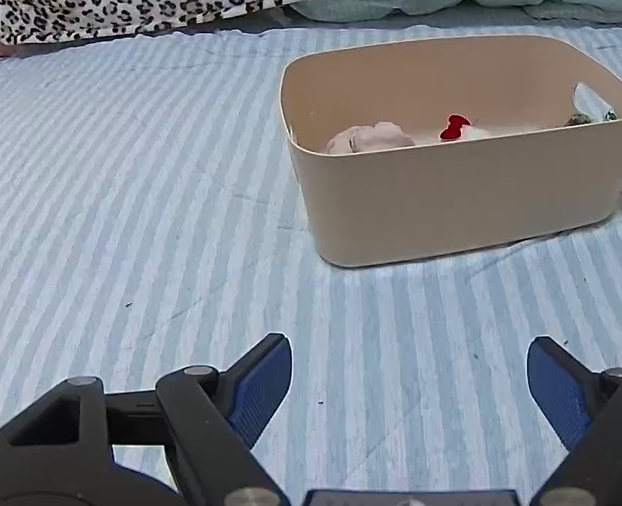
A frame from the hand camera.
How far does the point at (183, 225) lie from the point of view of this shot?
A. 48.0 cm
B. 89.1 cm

A. 48.0 cm

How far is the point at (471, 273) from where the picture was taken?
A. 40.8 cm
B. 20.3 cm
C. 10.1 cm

A. 40.8 cm

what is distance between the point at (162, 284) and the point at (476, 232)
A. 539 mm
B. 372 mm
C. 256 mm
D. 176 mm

C. 256 mm

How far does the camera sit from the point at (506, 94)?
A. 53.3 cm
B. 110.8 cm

A. 53.3 cm

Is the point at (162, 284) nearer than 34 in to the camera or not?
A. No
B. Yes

B. Yes

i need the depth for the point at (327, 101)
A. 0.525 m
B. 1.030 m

A. 0.525 m

